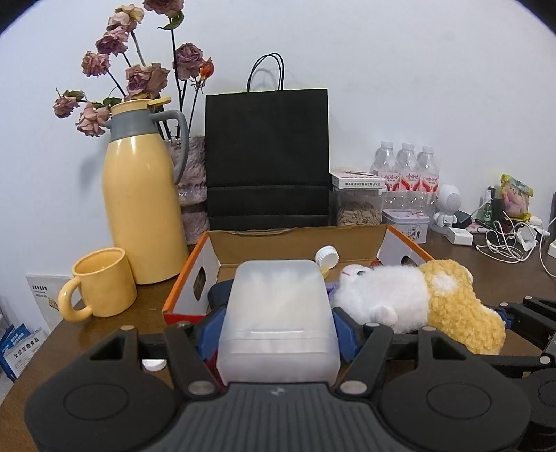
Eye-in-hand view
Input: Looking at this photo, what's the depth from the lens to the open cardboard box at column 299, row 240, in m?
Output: 0.439 m
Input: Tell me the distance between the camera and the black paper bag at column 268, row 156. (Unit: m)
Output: 0.493 m
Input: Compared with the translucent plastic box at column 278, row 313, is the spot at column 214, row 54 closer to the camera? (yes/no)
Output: no
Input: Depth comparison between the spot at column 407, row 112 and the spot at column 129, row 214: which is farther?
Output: the spot at column 407, row 112
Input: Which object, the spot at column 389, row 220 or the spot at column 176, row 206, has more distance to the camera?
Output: the spot at column 389, row 220
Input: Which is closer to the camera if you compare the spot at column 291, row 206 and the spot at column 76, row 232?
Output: the spot at column 291, row 206
